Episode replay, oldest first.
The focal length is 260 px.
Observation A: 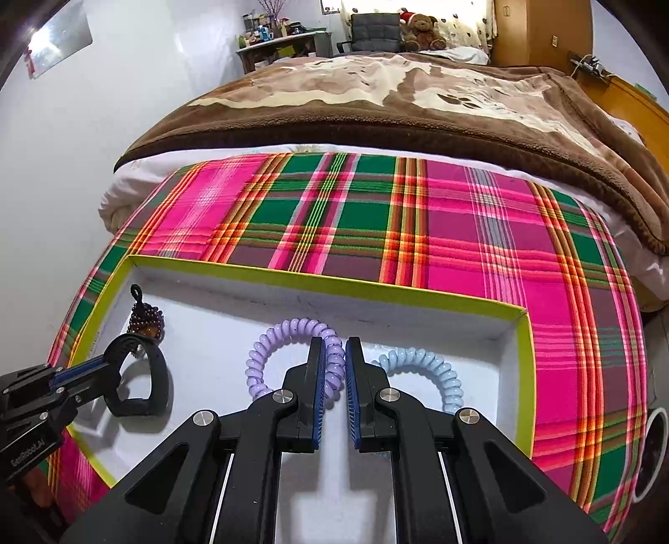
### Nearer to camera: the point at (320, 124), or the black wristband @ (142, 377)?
the black wristband @ (142, 377)

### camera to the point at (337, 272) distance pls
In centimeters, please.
16.5 centimeters

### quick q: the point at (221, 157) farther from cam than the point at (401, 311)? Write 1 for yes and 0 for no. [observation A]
1

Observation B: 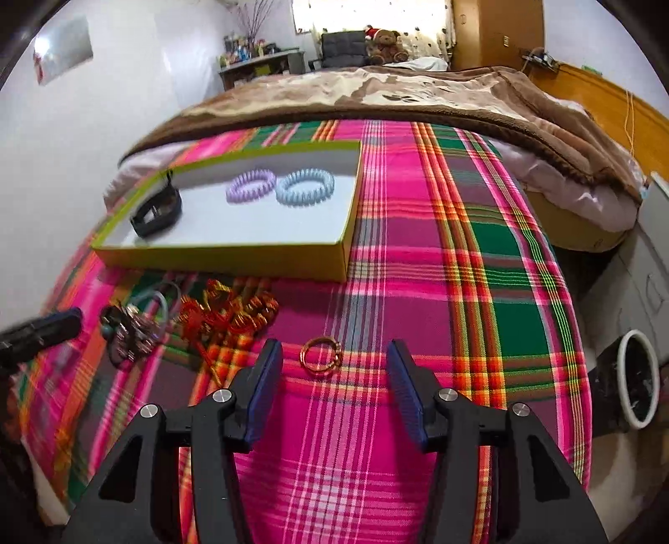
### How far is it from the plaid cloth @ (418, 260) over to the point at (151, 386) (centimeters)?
19.8 centimeters

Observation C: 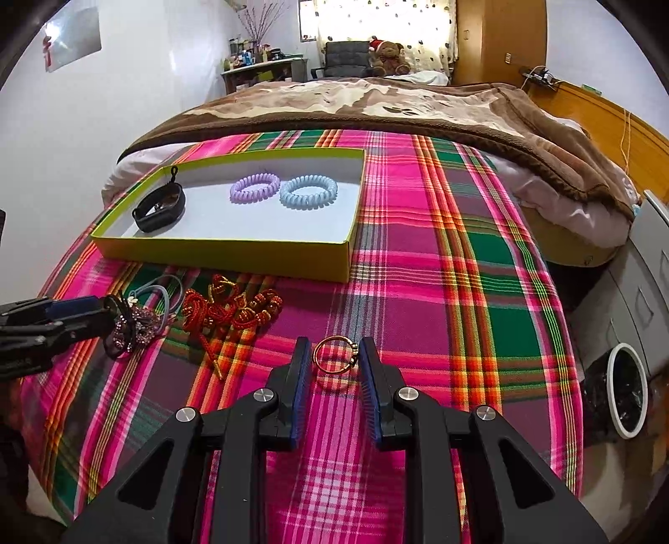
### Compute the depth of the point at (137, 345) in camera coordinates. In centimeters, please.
13.9 centimeters

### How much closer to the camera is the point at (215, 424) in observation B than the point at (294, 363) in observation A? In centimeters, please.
7.1 centimeters

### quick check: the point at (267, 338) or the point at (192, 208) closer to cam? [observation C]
the point at (267, 338)

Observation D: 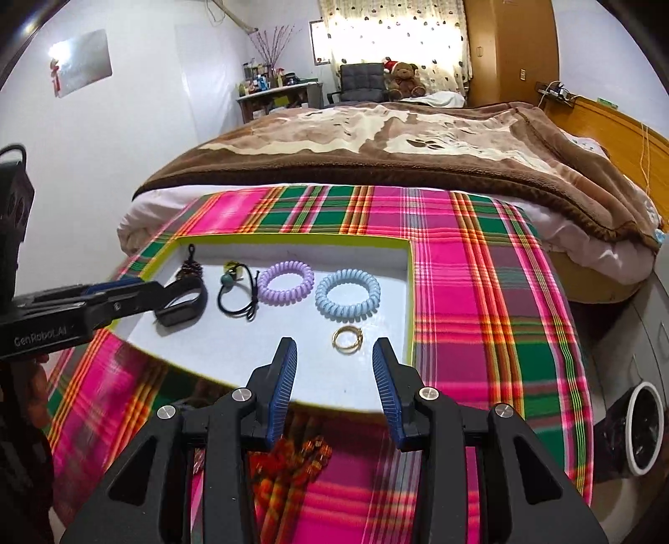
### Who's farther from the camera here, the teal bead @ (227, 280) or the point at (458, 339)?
the teal bead @ (227, 280)

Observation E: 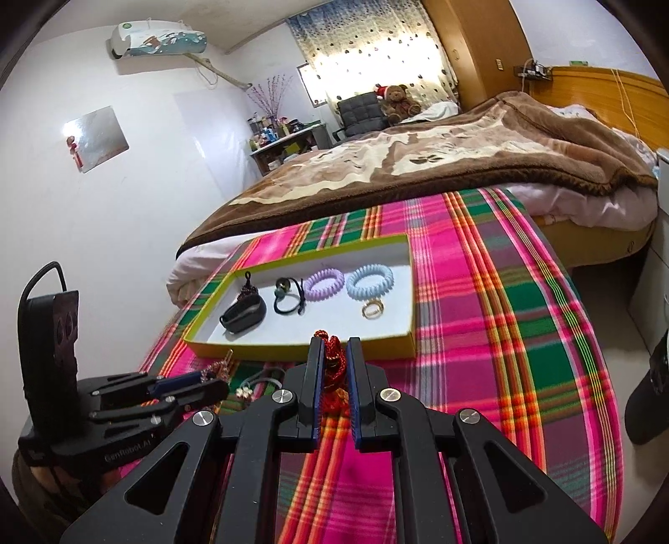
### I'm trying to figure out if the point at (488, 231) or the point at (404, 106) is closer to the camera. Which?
the point at (488, 231)

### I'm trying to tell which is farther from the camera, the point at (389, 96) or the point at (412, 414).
the point at (389, 96)

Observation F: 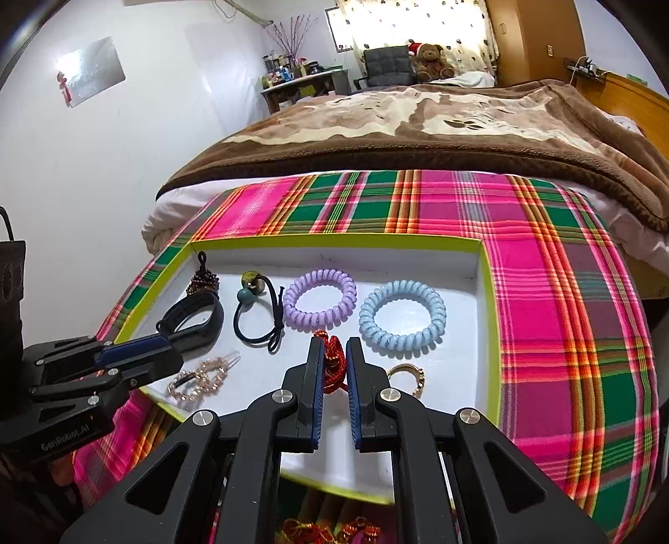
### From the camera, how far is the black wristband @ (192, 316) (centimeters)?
21.0 centimeters

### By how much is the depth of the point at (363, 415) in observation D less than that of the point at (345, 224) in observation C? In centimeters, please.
7.5 centimeters

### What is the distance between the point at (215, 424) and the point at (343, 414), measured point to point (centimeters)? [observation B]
6.8 centimeters

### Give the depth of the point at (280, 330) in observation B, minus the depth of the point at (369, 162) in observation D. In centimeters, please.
-33.7 centimeters

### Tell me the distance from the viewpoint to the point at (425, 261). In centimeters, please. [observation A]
16.1 centimeters

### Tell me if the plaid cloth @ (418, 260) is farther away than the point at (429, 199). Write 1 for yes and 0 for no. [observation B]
0

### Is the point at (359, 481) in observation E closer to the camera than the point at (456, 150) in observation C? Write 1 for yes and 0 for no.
1

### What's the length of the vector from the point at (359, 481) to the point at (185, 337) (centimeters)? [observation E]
27.0 centimeters

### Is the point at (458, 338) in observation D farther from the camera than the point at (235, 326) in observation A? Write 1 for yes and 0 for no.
1

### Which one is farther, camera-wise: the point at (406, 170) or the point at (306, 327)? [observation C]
the point at (406, 170)

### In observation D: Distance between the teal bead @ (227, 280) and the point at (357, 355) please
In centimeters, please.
14.7 centimeters

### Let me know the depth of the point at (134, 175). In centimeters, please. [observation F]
102.9 centimeters

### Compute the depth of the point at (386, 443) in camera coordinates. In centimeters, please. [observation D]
13.4 centimeters

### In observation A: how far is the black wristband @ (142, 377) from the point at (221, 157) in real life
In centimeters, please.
39.3 centimeters

